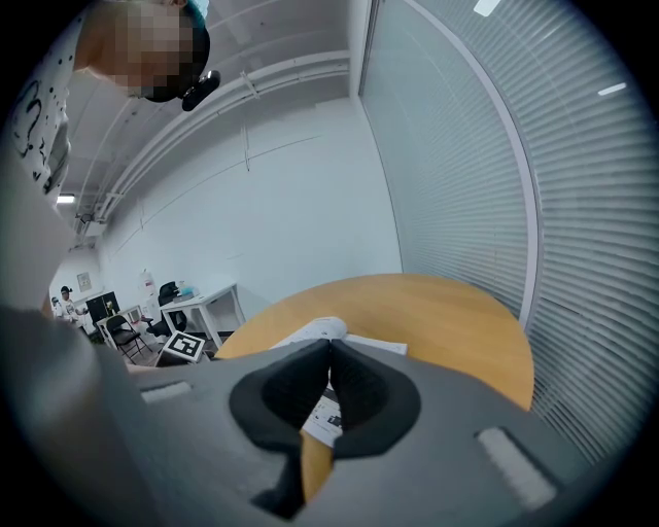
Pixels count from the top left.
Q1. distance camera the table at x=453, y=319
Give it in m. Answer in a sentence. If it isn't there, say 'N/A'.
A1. The distance between the lens and the table at x=453, y=319 is 0.35 m.

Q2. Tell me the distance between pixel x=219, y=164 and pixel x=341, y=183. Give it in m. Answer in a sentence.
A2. From pixel x=219, y=164 to pixel x=341, y=183 it is 1.59 m.

